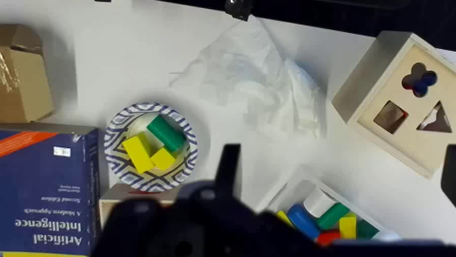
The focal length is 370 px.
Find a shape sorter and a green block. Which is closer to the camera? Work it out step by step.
Shape sorter: pixel (439, 135), depth ~ 49.3 cm
Green block: pixel (167, 132), depth ~ 60.3 cm
Comparison: 49.3 < 60.3
Answer: shape sorter
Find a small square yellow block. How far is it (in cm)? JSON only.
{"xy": [162, 159], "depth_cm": 61.1}
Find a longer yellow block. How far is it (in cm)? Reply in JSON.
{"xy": [138, 152], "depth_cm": 60.9}
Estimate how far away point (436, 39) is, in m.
1.402
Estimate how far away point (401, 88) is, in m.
0.476
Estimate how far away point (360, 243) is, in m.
0.099
